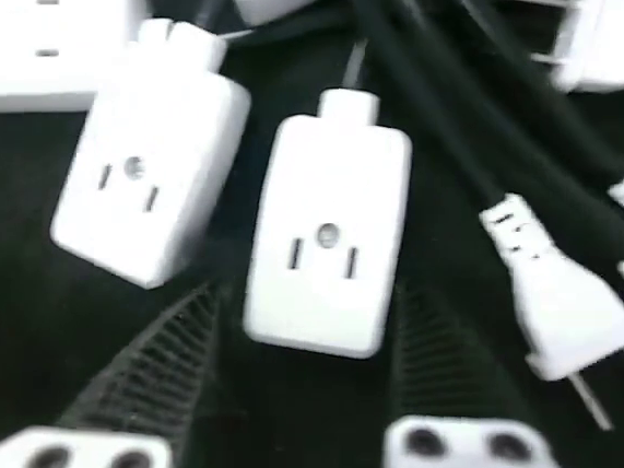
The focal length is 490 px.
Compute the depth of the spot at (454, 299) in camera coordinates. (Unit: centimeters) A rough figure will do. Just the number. 12
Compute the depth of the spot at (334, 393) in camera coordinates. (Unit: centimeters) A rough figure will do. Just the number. 12
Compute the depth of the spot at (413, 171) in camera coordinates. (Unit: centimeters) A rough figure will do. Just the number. 12
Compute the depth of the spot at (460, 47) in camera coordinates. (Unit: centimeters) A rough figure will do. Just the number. 11
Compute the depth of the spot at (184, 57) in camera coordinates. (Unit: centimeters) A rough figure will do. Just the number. 10
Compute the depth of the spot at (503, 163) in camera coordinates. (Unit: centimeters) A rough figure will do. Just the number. 12
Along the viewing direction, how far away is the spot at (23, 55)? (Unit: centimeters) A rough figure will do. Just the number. 11
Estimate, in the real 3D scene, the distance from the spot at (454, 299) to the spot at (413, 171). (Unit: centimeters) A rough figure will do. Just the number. 3
